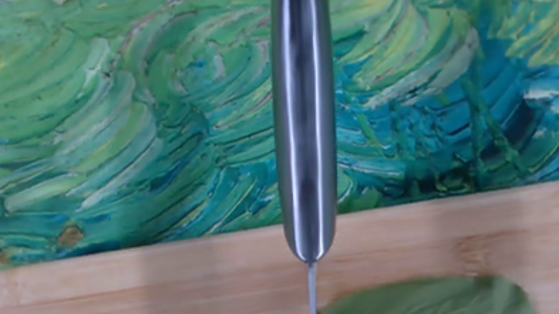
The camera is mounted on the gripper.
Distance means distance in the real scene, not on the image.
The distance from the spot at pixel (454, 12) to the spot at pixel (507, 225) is 4 inches.
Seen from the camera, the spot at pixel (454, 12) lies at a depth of 9 inches.
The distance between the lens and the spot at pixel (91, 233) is 10 inches.
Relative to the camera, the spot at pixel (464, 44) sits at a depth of 9 inches.
